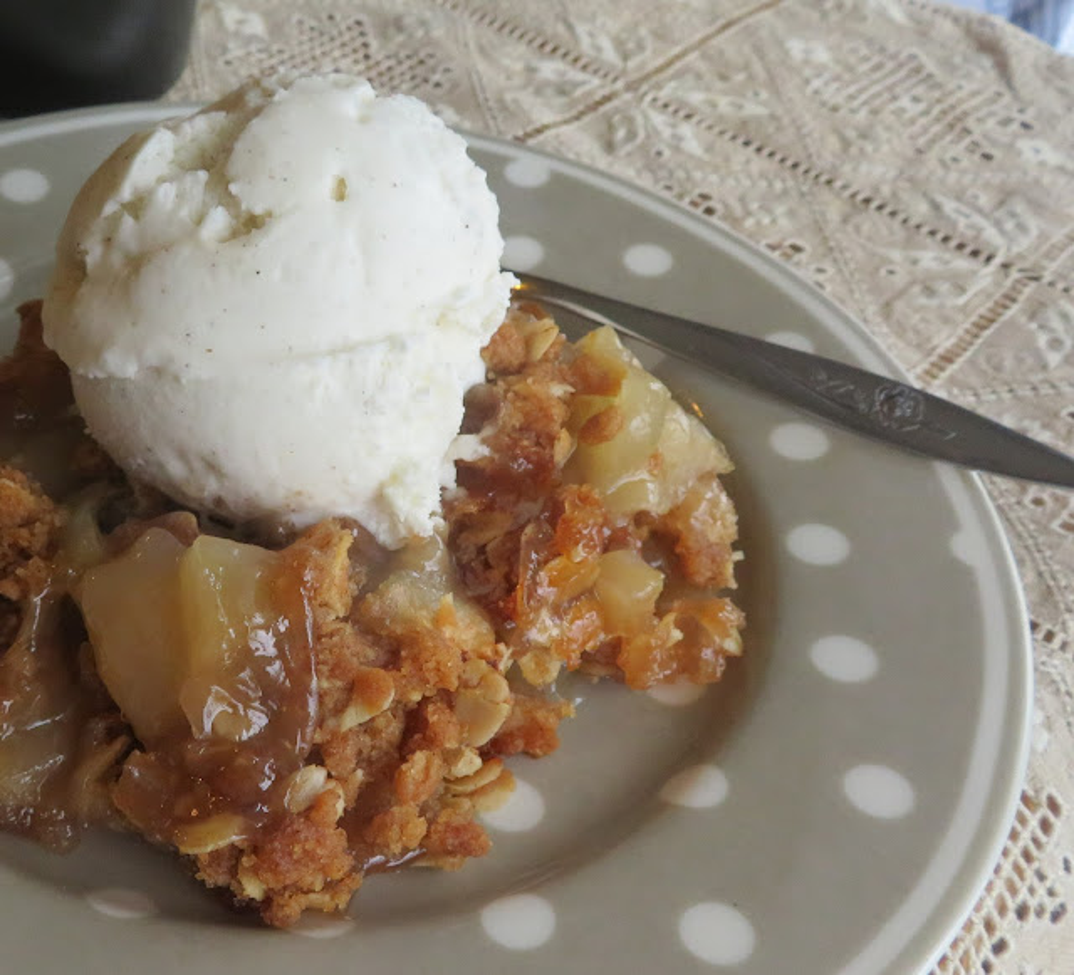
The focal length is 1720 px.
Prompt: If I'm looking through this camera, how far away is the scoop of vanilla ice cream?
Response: 195 mm

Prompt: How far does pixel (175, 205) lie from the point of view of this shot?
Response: 197 mm

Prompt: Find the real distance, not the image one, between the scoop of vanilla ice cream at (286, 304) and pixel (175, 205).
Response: 17 mm

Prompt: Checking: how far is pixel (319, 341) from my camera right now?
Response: 197 mm

